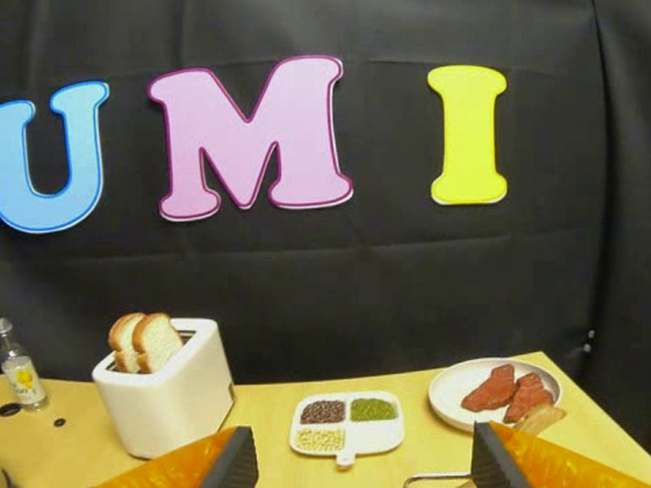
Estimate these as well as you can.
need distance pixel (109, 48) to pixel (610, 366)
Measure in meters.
1.356 meters
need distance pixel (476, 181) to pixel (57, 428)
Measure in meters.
0.932 meters
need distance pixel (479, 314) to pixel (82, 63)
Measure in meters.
0.997 meters
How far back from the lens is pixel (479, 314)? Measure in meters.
0.875 meters
